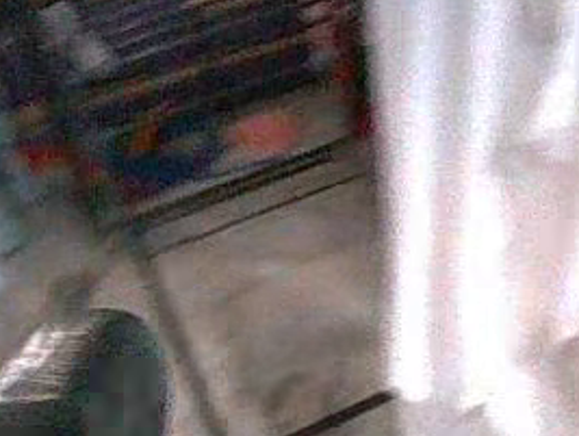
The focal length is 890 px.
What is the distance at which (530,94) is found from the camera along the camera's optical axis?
0.632 m

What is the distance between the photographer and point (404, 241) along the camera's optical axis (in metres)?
0.768

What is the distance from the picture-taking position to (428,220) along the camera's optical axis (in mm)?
742

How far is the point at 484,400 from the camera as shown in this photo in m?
0.764

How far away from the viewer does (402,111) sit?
72.3 cm

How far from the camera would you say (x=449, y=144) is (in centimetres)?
70.6

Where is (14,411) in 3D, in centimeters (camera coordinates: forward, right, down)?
(7.5, -2.3, 1.6)

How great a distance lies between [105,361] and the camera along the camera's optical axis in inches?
3.32

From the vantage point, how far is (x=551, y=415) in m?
0.745

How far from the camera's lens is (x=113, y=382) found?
0.083 meters
